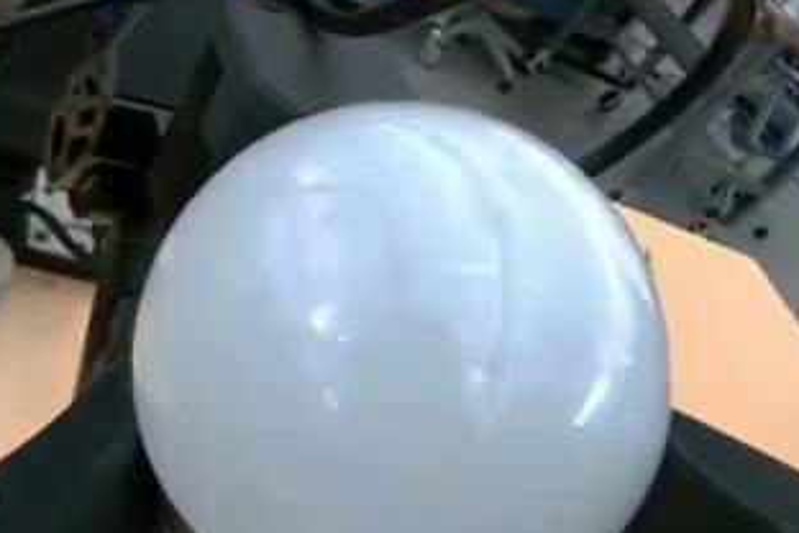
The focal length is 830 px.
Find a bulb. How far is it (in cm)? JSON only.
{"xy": [398, 385], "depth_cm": 7.6}
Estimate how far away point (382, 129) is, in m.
0.090
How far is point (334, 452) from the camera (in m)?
0.076
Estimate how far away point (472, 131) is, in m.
0.091
